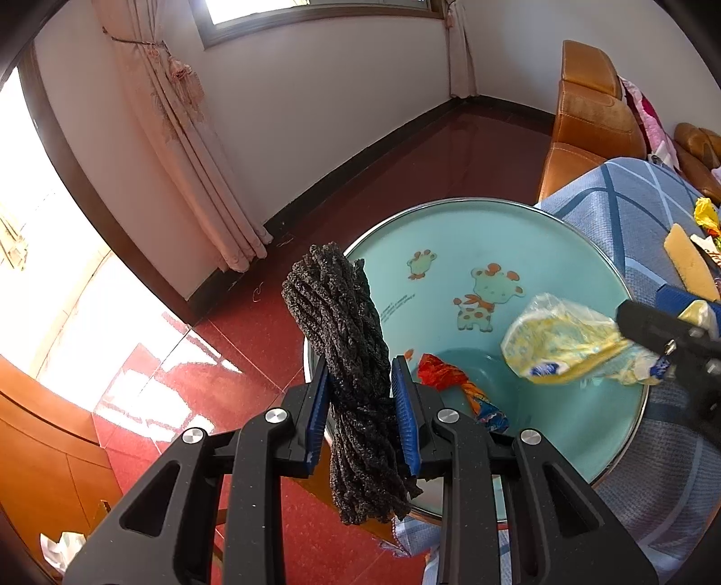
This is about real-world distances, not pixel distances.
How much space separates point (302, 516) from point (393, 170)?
1.561 metres

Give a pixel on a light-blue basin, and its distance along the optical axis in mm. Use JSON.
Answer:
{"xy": [563, 251], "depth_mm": 173}

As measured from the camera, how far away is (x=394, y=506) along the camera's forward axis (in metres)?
0.087

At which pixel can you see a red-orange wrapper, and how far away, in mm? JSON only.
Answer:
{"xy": [455, 383], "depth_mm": 315}

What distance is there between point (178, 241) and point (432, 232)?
0.863 meters

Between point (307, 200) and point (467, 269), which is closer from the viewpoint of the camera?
point (467, 269)

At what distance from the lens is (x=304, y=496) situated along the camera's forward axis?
580mm

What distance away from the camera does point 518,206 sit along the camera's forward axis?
18.4 cm

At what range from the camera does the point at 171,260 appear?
774 mm

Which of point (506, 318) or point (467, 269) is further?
point (506, 318)

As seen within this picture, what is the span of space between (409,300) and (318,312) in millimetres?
164

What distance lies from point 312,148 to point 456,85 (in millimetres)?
1606

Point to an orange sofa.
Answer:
(590, 117)

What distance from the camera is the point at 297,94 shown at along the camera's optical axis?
0.874 meters

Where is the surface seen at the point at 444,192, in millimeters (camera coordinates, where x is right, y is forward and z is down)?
(402, 1231, -494)

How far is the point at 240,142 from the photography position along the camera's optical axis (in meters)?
0.807

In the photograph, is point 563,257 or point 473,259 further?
point 473,259

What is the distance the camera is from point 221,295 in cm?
100.3

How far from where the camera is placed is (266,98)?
2.578 feet

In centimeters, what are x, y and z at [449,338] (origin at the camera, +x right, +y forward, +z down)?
(11.0, 33.1, 5.3)
